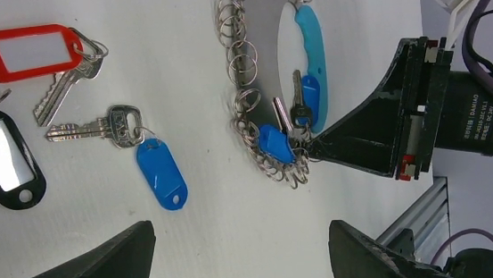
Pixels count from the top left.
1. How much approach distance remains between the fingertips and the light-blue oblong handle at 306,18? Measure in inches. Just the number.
9
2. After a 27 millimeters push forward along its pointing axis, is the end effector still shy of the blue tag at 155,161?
yes
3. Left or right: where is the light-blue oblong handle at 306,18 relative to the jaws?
right
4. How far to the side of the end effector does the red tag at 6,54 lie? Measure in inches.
left 4
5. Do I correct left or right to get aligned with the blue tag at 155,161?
left
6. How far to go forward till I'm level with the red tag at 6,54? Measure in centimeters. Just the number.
6
